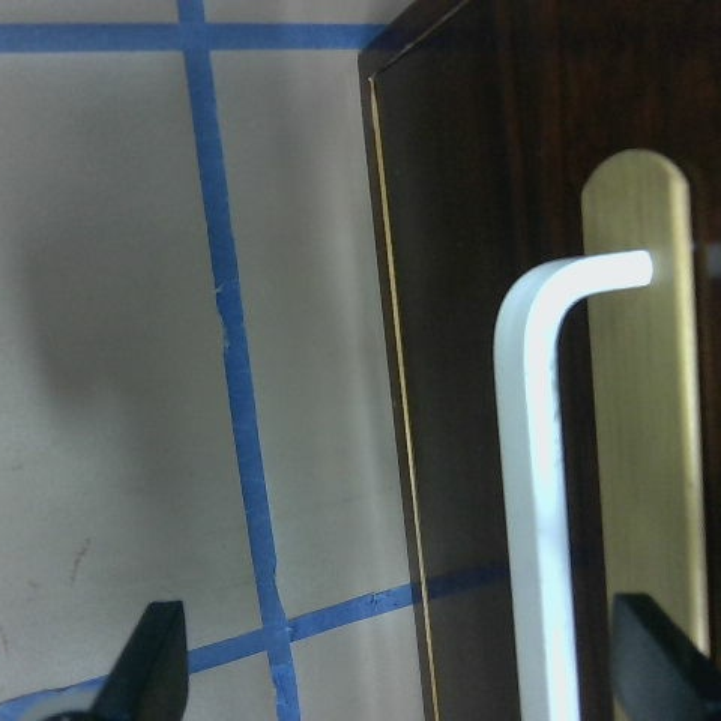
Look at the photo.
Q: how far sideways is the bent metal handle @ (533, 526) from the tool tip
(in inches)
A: I'd say 1.1 inches to the right.
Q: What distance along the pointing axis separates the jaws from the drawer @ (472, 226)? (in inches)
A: Roughly 2.6 inches.
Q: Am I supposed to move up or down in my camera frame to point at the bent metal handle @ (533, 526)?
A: Needs to go up.
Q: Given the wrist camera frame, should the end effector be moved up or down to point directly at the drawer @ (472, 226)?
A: Up, toward the drawer @ (472, 226).
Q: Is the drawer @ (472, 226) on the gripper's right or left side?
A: Right, that's it.
